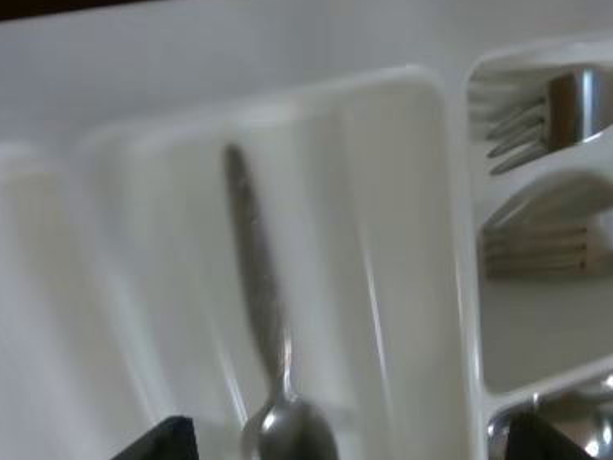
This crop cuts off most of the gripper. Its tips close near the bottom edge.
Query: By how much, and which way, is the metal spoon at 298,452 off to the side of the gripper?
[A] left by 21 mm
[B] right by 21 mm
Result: A
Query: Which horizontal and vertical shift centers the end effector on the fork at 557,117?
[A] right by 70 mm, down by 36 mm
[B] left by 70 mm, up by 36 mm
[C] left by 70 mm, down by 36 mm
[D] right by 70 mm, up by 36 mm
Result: D
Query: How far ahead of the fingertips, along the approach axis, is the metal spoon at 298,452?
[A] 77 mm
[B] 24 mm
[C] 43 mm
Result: A
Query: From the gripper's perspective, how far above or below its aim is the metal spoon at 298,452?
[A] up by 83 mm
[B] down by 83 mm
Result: B
